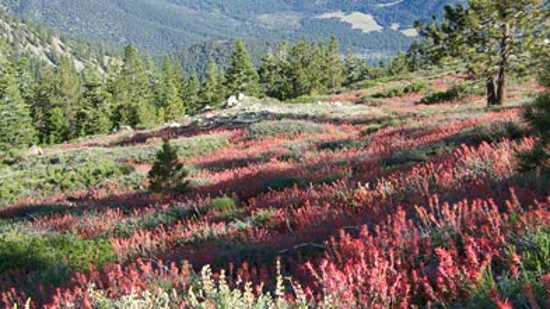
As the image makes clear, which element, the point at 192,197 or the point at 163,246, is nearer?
the point at 163,246

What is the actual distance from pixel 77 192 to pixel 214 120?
1720cm

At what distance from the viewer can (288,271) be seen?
467 cm

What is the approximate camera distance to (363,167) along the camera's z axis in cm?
1039

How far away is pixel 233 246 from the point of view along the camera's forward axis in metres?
5.78

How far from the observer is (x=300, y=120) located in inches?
998

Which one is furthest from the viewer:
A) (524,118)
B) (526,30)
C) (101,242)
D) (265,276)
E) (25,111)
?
(25,111)

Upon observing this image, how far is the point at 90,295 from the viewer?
4.05 m

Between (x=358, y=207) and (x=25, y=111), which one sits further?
(x=25, y=111)

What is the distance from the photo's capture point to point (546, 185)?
5.40 meters

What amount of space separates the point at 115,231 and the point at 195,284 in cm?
480

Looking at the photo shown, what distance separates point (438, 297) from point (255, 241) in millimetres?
2863

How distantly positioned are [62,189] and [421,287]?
15124 millimetres

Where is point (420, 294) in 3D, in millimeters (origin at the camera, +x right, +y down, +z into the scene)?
(938, 904, 3352)

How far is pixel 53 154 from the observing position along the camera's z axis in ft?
86.2

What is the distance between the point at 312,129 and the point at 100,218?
532 inches

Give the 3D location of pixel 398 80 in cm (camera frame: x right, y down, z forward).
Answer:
(1254, -754, 5352)

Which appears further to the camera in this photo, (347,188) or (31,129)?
(31,129)

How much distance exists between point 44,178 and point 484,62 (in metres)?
18.8

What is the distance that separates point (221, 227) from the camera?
22.9 ft

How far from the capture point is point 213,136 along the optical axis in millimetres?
23543

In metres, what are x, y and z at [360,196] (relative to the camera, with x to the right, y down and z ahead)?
(1.12, 0.55, 6.85)

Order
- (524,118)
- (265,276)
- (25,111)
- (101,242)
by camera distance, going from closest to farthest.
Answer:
1. (265,276)
2. (524,118)
3. (101,242)
4. (25,111)
